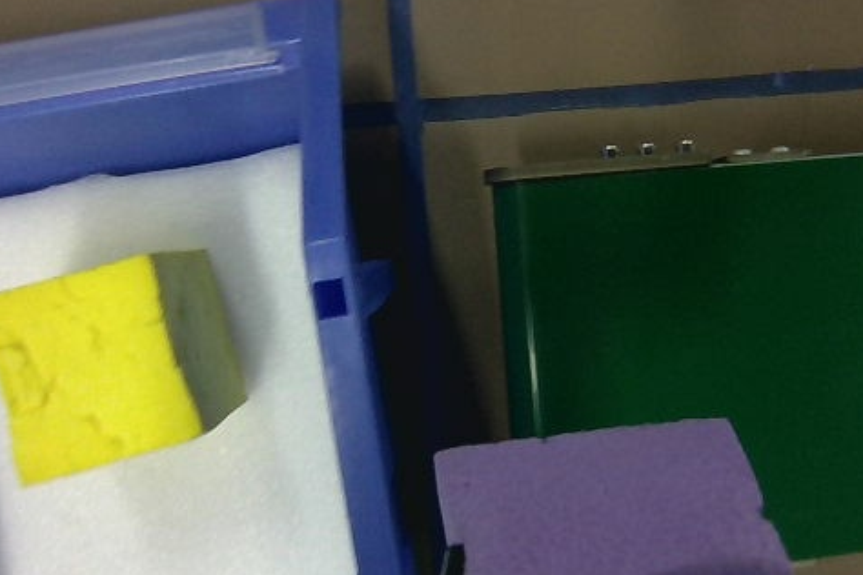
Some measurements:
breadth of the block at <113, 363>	3.0 in
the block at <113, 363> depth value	10.6 in
